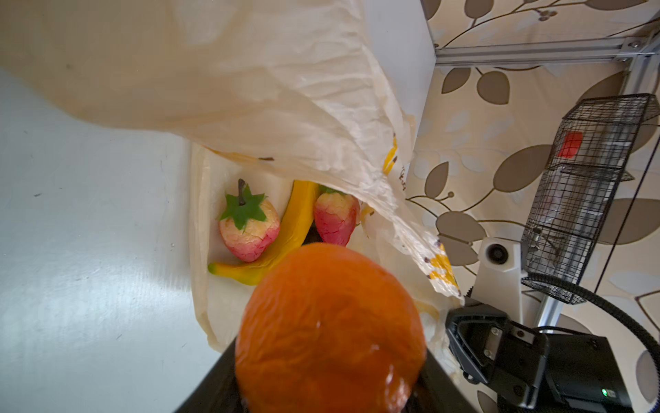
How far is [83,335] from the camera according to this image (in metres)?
0.149

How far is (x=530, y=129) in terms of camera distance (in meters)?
0.584

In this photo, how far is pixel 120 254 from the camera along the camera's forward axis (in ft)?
0.507

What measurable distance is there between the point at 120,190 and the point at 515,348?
35.3 cm

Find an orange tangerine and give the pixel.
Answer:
[330, 329]

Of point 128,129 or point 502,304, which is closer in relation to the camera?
point 128,129

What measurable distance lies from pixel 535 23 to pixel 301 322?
0.735 m

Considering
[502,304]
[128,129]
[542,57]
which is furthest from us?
[542,57]

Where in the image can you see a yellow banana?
[289,236]

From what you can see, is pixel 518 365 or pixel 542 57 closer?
pixel 518 365

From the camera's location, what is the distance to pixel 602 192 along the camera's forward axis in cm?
49.7

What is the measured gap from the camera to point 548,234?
50.7cm

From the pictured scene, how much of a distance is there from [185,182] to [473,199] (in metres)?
0.706

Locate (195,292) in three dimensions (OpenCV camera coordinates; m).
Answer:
(-0.117, 0.072, 0.203)

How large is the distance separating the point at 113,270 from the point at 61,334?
0.040 m

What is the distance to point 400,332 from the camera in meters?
0.066

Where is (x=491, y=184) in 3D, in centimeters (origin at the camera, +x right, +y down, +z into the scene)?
(44.6, -5.2, 63.1)

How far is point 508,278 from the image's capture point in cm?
25.3

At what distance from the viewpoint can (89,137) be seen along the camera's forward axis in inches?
5.07
